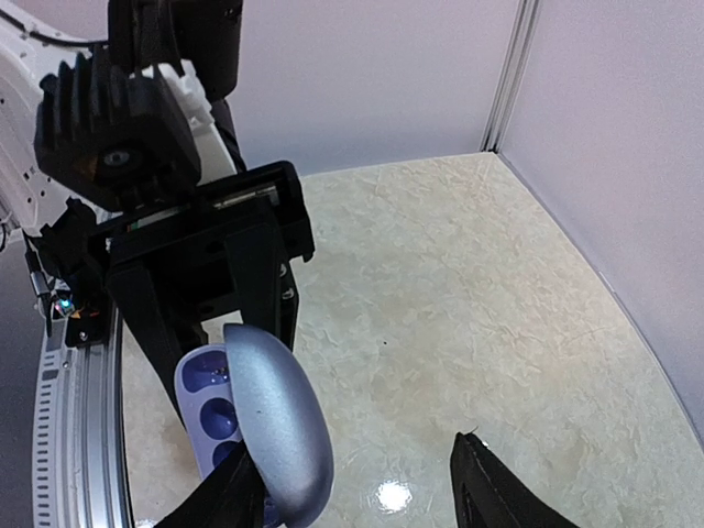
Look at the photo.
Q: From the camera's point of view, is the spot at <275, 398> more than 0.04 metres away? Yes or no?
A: yes
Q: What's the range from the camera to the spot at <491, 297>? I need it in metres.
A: approximately 0.490 metres
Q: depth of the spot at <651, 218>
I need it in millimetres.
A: approximately 423 millimetres
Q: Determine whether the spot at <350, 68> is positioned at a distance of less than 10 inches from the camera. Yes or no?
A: no
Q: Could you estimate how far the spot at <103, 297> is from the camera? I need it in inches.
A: approximately 17.1 inches
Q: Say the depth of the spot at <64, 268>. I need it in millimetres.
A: approximately 363 millimetres
